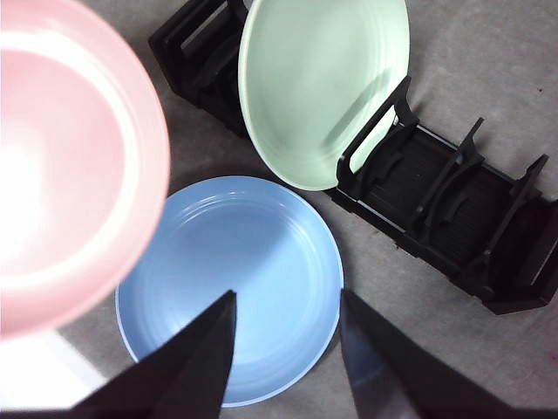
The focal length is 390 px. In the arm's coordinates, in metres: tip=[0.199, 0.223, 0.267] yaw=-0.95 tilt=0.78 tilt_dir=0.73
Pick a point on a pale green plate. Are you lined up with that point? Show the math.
Pale green plate: pixel (323, 61)
Going straight down, the gripper lands at: (311, 348)
Gap right in the picture ≈ 0.016 m
Gap up in the picture ≈ 0.232 m
Picture right, in the arm's axes = (cos(yaw), sin(yaw)) = (cos(-0.95), sin(-0.95)) = (0.582, -0.813)
Picture up, in the arm's axes = (-sin(yaw), cos(yaw)) = (0.813, 0.582)
Move = gap right × picture right + gap up × picture up = 0.016 × (0.582, -0.813) + 0.232 × (0.813, 0.582) = (0.198, 0.122) m
Goal = tip + move = (0.199, 0.223) + (0.198, 0.122) = (0.397, 0.345) m
Length of the move = √(0.198² + 0.122²) = 0.233 m
Lined up (within 0.02 m)? 0.233 ≥ 0.02, so no
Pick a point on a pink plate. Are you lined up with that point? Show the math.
Pink plate: pixel (84, 143)
Going straight down, the gripper lands at: (311, 348)
Gap right in the picture ≈ -0.141 m
Gap up in the picture ≈ 0.117 m
Picture right, in the arm's axes = (cos(yaw), sin(yaw)) = (cos(-0.95), sin(-0.95)) = (0.582, -0.813)
Picture up, in the arm's axes = (-sin(yaw), cos(yaw)) = (0.813, 0.582)
Move = gap right × picture right + gap up × picture up = -0.141 × (0.582, -0.813) + 0.117 × (0.813, 0.582) = (0.013, 0.183) m
Goal = tip + move = (0.199, 0.223) + (0.013, 0.183) = (0.212, 0.406) m
Length of the move = √(0.013² + 0.183²) = 0.183 m
Lined up (within 0.02 m)? 0.183 ≥ 0.02, so no
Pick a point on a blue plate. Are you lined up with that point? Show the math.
Blue plate: pixel (241, 235)
Going straight down, the gripper lands at: (311, 348)
Gap right in the picture ≈ -0.067 m
Gap up in the picture ≈ 0.104 m
Picture right, in the arm's axes = (cos(yaw), sin(yaw)) = (cos(-0.95), sin(-0.95)) = (0.582, -0.813)
Picture up, in the arm's axes = (-sin(yaw), cos(yaw)) = (0.813, 0.582)
Move = gap right × picture right + gap up × picture up = -0.067 × (0.582, -0.813) + 0.104 × (0.813, 0.582) = (0.046, 0.115) m
Goal = tip + move = (0.199, 0.223) + (0.046, 0.115) = (0.245, 0.338) m
Length of the move = √(0.046² + 0.115²) = 0.124 m
Lined up (within 0.02 m)? 0.124 ≥ 0.02, so no
